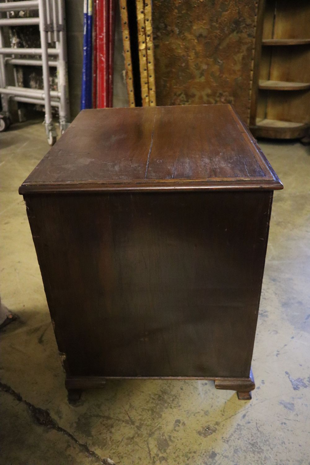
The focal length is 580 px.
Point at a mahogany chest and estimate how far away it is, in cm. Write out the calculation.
Position in the image: (154, 244)
Opposite edges: (149, 107), (156, 376)
Size in pixels = √((156 - 149)² + (376 - 107)²) = 269 px
Real size ≈ 63.0 cm
Depth = focal length · real size / size in pixels = 580 · 63.0 / 269 = 135.8 cm
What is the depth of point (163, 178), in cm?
124.9
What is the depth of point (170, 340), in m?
1.422
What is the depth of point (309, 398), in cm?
148.1
